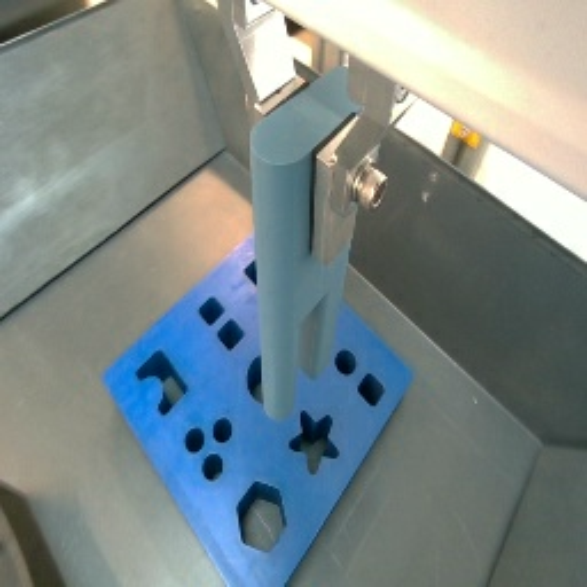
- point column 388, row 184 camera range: 17 inches
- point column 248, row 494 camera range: 13 inches
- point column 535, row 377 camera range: 15 inches
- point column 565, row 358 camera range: 14 inches
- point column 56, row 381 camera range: 16 inches
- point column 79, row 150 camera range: 18 inches
